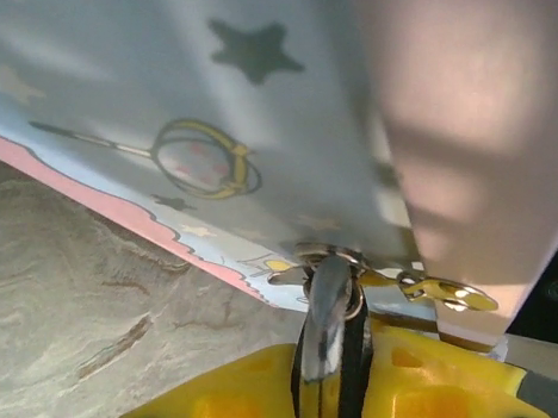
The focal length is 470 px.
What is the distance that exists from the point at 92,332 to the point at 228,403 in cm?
5.9

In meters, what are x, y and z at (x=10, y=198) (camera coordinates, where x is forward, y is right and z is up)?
(0.091, -0.050, 0.002)

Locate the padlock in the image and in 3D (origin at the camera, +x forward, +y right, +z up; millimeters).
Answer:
(323, 337), at (69, 7, -19)

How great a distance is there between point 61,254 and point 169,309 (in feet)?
0.151

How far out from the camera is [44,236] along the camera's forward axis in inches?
3.92

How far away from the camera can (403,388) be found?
0.231ft

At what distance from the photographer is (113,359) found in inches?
4.97

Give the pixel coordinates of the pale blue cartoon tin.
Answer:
(171,63)

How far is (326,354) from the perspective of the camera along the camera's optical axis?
0.068m

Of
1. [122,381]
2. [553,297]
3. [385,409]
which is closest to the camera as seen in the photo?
[385,409]

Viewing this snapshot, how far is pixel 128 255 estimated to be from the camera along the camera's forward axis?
12.2 centimetres

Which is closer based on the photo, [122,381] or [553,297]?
[122,381]

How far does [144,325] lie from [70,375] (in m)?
0.024

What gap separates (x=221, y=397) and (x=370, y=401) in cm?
2.2

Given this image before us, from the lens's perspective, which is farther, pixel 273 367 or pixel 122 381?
pixel 122 381

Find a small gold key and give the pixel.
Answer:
(447, 292)

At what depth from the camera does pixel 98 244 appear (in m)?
0.113

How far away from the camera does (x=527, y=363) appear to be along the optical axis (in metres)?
0.175

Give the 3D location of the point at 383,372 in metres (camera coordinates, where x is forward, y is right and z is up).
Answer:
(0.076, 0.017, -0.027)

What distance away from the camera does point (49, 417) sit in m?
0.112
